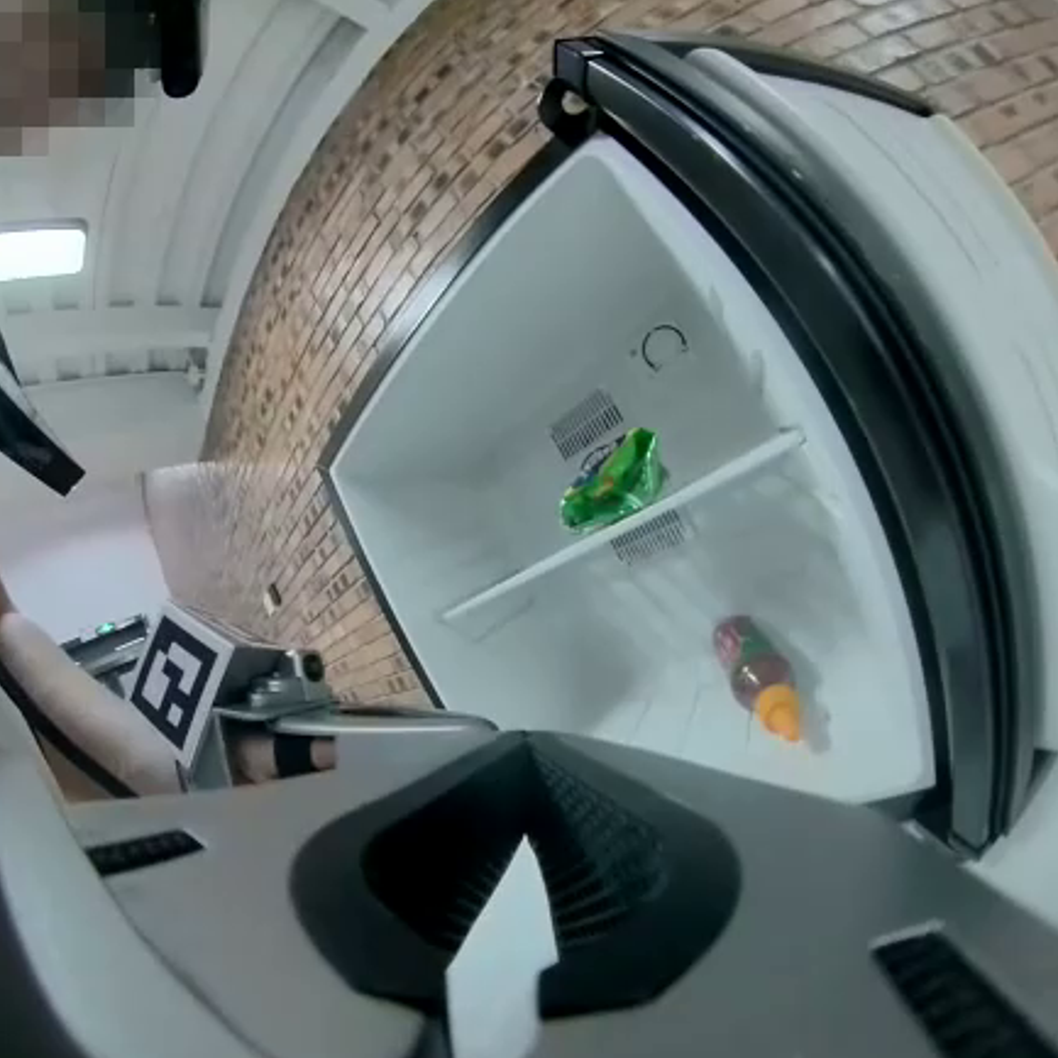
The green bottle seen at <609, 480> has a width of 1.7 inches.
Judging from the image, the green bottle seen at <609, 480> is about 3.4 inches long.
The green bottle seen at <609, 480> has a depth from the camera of 10.3 inches.
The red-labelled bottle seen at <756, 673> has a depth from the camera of 10.3 inches.
